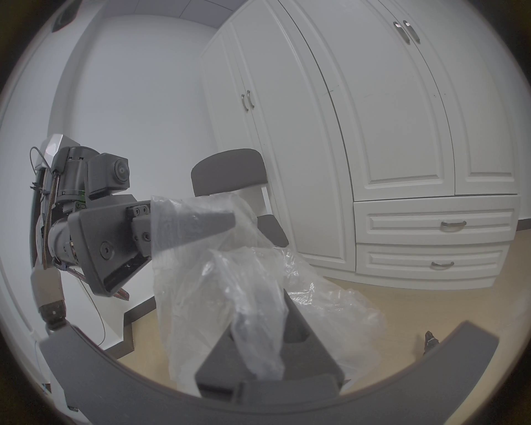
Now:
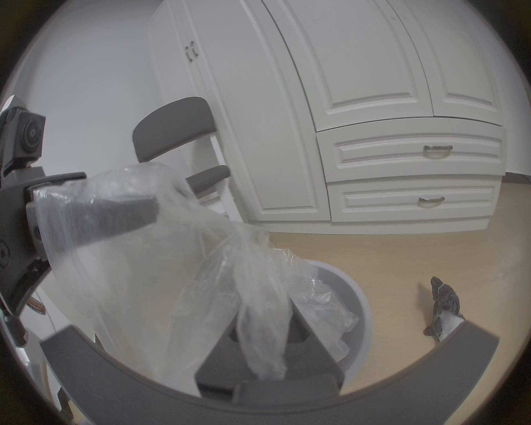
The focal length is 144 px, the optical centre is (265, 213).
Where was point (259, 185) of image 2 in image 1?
[298, 233]
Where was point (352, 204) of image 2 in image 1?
[375, 261]
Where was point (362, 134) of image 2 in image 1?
[391, 209]
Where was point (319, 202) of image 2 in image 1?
[348, 256]
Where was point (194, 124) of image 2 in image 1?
[249, 175]
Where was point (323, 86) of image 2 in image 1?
[365, 164]
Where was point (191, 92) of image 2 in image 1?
[246, 142]
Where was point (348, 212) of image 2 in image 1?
[370, 267]
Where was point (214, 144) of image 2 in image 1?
[264, 194]
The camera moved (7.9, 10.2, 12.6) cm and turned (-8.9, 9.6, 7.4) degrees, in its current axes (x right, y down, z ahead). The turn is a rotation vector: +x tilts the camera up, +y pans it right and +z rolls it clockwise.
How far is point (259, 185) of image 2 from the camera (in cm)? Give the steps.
In image 1: (298, 233)
Lens distortion: small
With the camera's turn undone = (298, 233) rotated by (8.9, -9.6, -7.4) degrees = (274, 208)
Disparity in y = 208 - 185 = 23 px
Pixels from centre = 208 - 213 = -5 px
Depth = (focal length * move down - pixels from centre * move ahead) / disparity = (144 * 10.2 - (-5) * 12.6) / 23 = (1468.8 - (-63)) / 23 = 1531.8 / 23 = 66.6 cm
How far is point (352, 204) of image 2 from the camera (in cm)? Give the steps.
In image 1: (375, 261)
Lens distortion: too large to triangulate
Depth: about 50.1 cm
